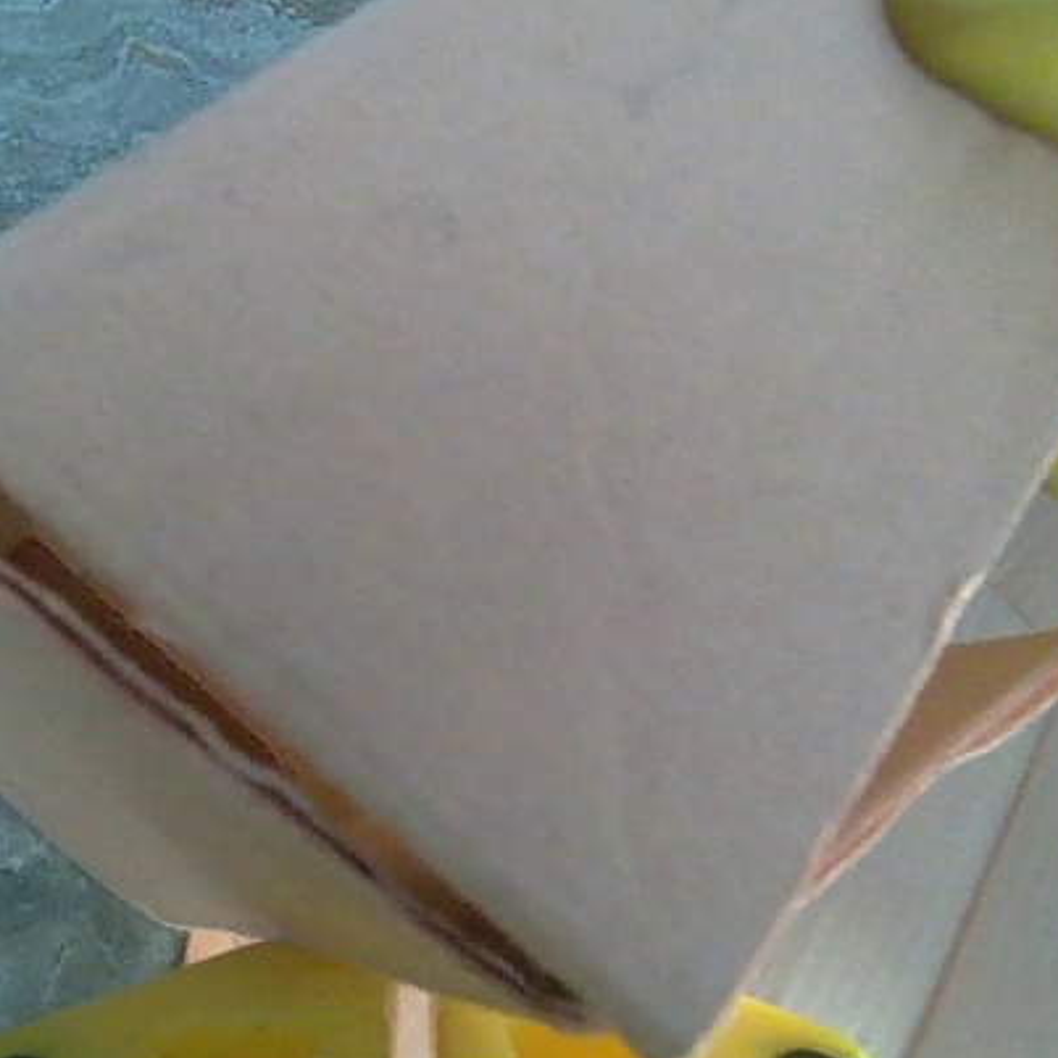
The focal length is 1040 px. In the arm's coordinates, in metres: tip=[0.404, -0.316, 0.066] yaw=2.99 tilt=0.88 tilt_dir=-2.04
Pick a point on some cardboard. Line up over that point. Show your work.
Cardboard: pixel (438, 517)
Where the gripper would land: (403, 953)
Offset right in the image: about -0.019 m (measured parallel to the ground, though from here the point appears right of the landing spot)
Offset up in the image: about 0.017 m
Image right, in the arm's axes = (cos(yaw), sin(yaw)) = (cos(2.99), sin(2.99)) = (-0.989, 0.151)
Image up, in the arm's axes = (-sin(yaw), cos(yaw)) = (-0.151, -0.989)
Move = offset right * image right + offset up * image up = -0.019 * (-0.989, 0.151) + 0.017 * (-0.151, -0.989) = (0.016, -0.020) m
New position = tip + move = (0.404, -0.316) + (0.016, -0.020) = (0.420, -0.336) m
Distance to move = sqrt(0.016^2 + (-0.020)^2) = 0.026 m
Lined up already (within 0.02 m)? 0.026 >= 0.02, so no
